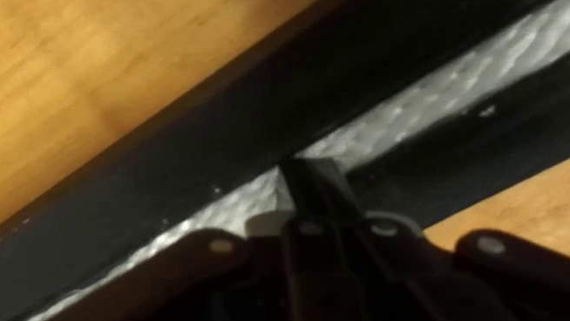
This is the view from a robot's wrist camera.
**Question:** Where along the depth axis is pixel (x=62, y=259), counting from the camera?
Options: 35.7 cm | 10.3 cm | 19.2 cm
**Answer:** 19.2 cm

**Question:** Of pixel (x=173, y=10) and pixel (x=322, y=306), which one is farther from the camera?
Options: pixel (x=322, y=306) | pixel (x=173, y=10)
**Answer:** pixel (x=173, y=10)

**Question:** 10 cm — is pixel (x=109, y=37) closer than that to the camera?
Options: No | Yes
**Answer:** No

